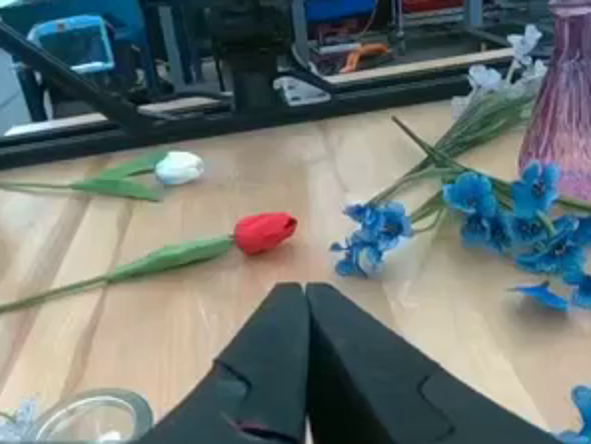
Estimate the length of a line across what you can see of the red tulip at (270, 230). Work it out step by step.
Actual size ≈ 4.7 cm
Endpoints: (234, 240), (296, 224)
Apparent size = √((296 − 234)² + (240 − 224)²) = 64 px
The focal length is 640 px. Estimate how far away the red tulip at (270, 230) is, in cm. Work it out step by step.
Depth = focal length × actual size / apparent size = 640 × 4.7 / 64 = 47.0 cm
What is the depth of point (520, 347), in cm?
34.4
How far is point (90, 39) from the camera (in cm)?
276.4
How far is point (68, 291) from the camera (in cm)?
47.7
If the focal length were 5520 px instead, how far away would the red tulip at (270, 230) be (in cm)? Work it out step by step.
Depth = focal length × actual size / apparent size = 5520 × 4.7 / 64 = 405.4 cm
